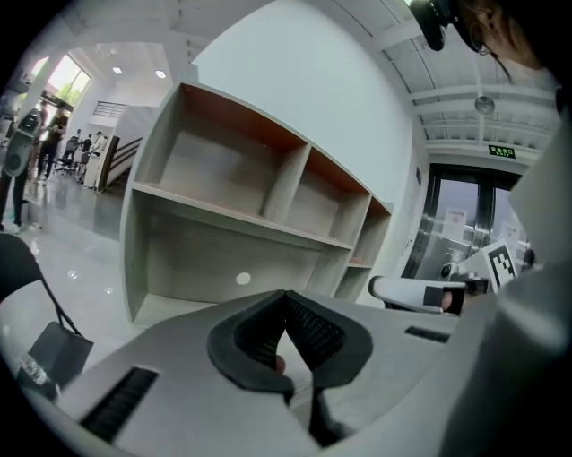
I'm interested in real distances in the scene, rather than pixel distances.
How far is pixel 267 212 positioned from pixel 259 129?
0.709 ft

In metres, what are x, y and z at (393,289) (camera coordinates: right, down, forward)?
(0.111, 0.064, 0.113)

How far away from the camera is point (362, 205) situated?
45.8cm

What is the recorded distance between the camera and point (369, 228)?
0.656m

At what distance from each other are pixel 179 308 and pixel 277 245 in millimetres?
381

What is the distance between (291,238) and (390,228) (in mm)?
873

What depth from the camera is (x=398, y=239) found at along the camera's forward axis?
3.650 feet

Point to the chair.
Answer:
(54, 348)

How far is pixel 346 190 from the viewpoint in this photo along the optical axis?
0.508 meters

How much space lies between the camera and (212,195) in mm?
335

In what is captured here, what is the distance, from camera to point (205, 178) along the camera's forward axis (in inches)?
12.39

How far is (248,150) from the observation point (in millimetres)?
346

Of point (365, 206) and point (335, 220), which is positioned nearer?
point (365, 206)

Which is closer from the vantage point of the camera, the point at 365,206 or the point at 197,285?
the point at 197,285

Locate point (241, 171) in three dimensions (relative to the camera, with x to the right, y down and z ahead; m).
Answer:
(-0.125, -0.161, 0.354)

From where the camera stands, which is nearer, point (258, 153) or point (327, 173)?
point (258, 153)

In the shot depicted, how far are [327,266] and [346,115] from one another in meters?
0.665

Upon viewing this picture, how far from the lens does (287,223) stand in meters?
0.464
